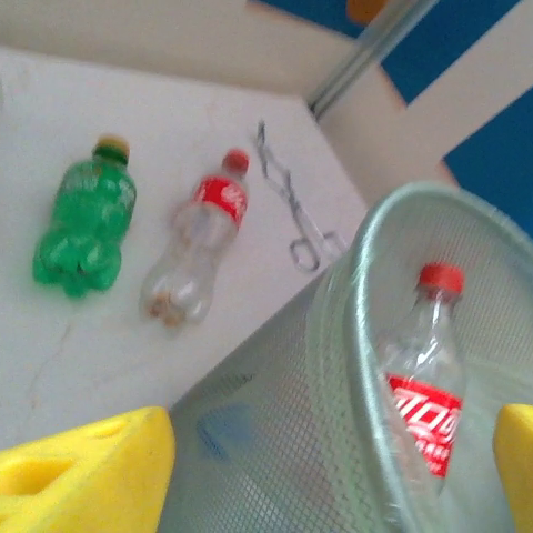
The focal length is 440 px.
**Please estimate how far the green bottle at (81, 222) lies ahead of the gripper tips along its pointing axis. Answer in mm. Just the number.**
251

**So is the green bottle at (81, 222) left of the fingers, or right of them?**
left

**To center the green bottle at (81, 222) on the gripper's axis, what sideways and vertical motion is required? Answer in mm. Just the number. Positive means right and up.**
-195, -45

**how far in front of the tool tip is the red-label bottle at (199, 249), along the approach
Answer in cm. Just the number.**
30.5

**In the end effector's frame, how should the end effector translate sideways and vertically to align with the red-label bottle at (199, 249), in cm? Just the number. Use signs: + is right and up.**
-12.2, -9.1

